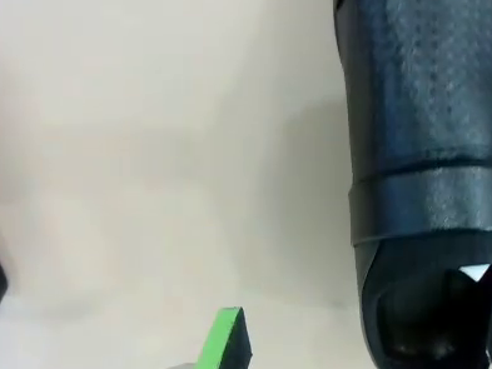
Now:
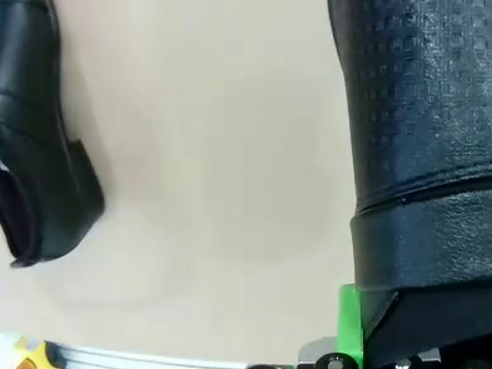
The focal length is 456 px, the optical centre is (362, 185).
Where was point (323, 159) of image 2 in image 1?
[240, 268]
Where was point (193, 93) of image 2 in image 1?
[89, 190]
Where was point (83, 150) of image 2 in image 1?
out of view
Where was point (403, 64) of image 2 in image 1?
moved
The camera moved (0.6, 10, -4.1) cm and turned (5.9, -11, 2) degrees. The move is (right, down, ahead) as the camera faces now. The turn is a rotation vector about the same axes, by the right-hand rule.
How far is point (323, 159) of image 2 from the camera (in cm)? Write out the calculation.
Match in image 1: (240, 268)
Lens distortion: too large to triangulate
Depth ≈ 31.8 cm
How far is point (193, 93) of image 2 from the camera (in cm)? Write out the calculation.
Match in image 1: (89, 190)
Lens distortion: too large to triangulate
Depth ≈ 30.7 cm
